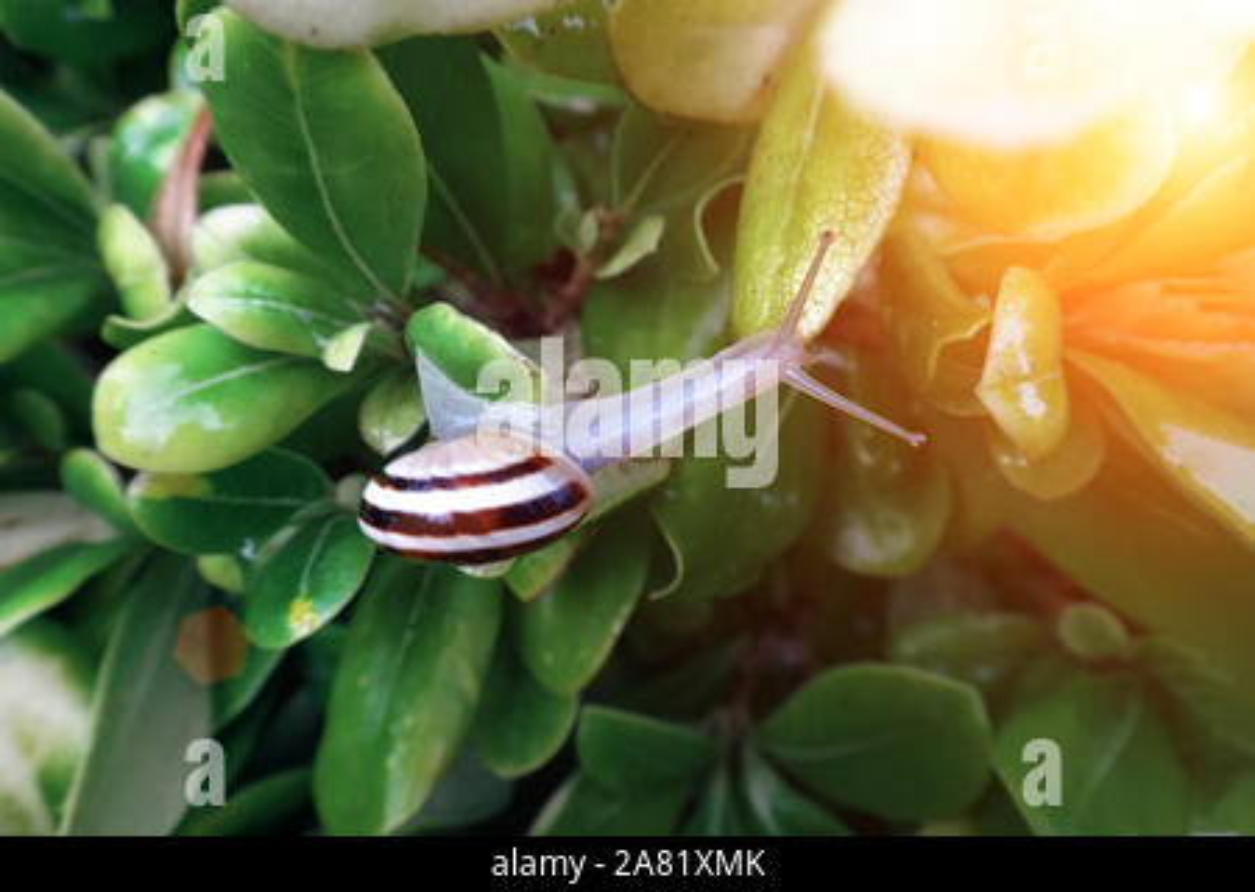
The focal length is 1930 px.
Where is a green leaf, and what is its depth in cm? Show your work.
Location: (812, 199)
Opposite edges: (773, 327), (818, 54)
Size in pixels = sqrt((818 - 773)^2 + (327 - 54)^2) = 277 px
Actual size ≈ 2.3 cm
Distance from the camera = focal length * actual size / size in pixels = 1930 * 2.3 / 277 = 16.0 cm
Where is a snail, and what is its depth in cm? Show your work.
Location: (556, 472)
Opposite edges: (361, 522), (818, 355)
Size in pixels = sqrt((818 - 361)^2 + (522 - 355)^2) = 487 px
Actual size ≈ 4.2 cm
Distance from the camera = focal length * actual size / size in pixels = 1930 * 4.2 / 487 = 16.6 cm
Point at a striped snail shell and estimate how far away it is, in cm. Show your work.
Location: (475, 500)
Opposite edges: (361, 511), (592, 489)
Size in pixels = sqrt((592 - 361)^2 + (511 - 489)^2) = 232 px
Actual size ≈ 2.0 cm
Distance from the camera = focal length * actual size / size in pixels = 1930 * 2.0 / 232 = 16.6 cm
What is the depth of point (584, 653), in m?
0.181
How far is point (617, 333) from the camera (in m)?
0.177
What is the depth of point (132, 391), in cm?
16.9
